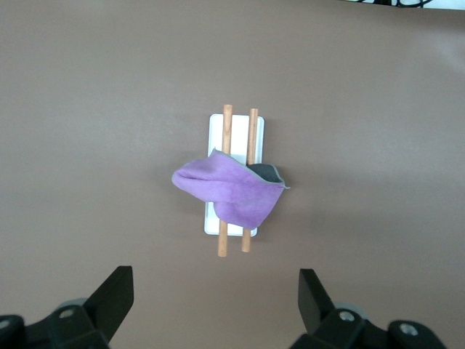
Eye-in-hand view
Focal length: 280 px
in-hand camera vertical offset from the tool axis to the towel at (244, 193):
Up 0.5 inches
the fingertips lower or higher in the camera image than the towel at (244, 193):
Lower
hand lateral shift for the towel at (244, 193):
Right 1.0 inches
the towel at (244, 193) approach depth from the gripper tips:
11.2 inches
